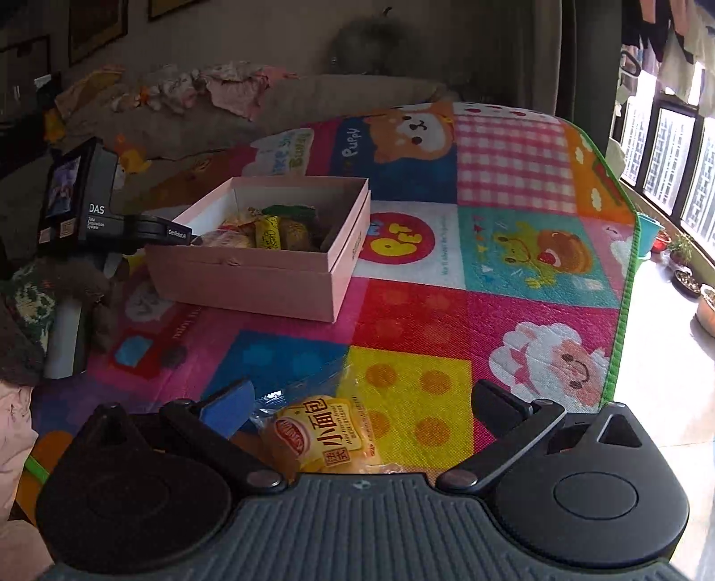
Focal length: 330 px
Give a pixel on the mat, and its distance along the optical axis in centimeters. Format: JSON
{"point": [492, 313], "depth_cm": 30.2}
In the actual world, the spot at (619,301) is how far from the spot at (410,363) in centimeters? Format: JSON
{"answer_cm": 27.6}
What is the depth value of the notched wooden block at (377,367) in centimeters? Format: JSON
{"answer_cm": null}
